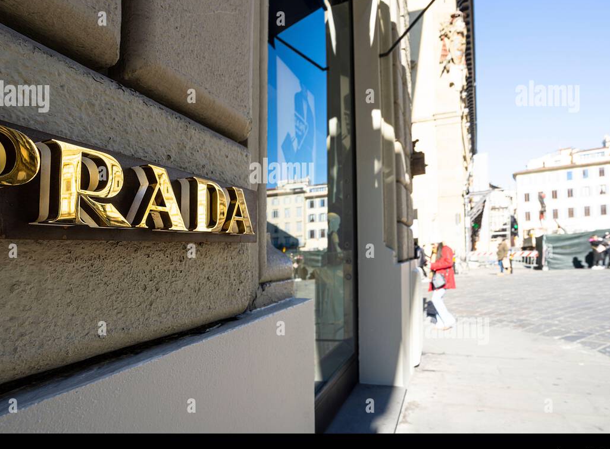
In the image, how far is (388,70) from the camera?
5219mm

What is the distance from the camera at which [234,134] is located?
166 centimetres

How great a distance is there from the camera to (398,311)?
470 cm

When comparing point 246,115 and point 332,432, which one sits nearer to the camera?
point 246,115

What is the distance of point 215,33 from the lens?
147cm

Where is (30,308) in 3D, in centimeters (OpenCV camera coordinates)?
(-49, 15, 79)

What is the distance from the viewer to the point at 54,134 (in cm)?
80

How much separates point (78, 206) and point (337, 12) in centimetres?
459

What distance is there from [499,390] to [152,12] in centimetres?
468

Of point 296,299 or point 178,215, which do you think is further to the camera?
point 296,299

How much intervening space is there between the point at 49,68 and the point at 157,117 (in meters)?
0.35

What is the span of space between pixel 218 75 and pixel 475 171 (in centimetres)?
5701

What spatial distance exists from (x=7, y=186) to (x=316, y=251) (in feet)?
10.4

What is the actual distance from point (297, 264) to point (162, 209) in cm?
246

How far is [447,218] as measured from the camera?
20953mm

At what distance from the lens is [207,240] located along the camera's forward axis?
1268mm

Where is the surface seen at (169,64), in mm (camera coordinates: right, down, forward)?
(-363, -429, 1183)

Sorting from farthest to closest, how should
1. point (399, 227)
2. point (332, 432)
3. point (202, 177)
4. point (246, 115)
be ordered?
point (399, 227) > point (332, 432) > point (246, 115) > point (202, 177)

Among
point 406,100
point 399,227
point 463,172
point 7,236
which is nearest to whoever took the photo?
point 7,236

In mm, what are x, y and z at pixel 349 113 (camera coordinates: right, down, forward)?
(477, -1193, 4873)

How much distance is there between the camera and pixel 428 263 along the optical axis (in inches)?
715

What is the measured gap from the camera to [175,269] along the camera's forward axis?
1.23 m

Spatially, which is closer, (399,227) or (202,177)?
(202,177)
